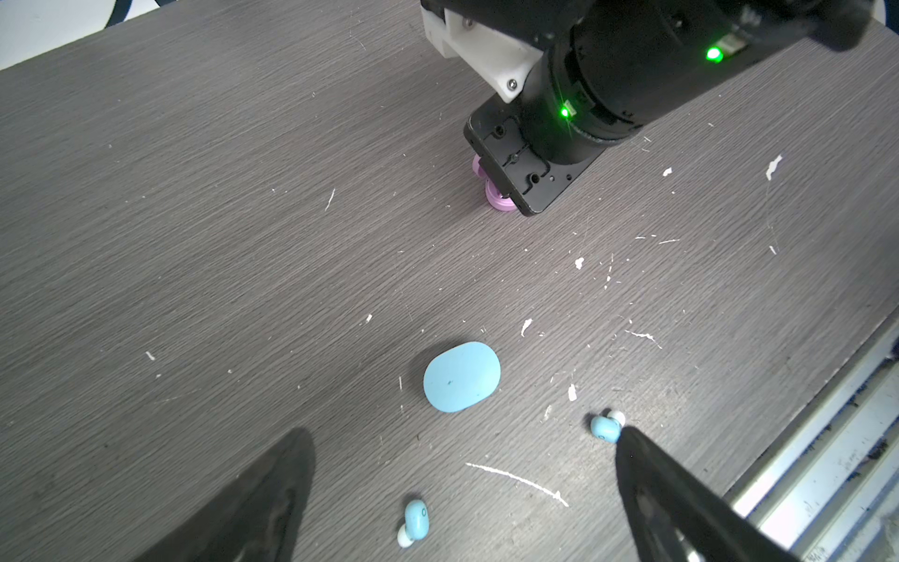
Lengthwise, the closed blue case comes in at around 5.9 centimeters.
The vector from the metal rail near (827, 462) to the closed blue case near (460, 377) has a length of 28.9 centimeters.
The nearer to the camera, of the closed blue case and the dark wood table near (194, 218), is the closed blue case.
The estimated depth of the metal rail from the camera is 24.1 centimeters.
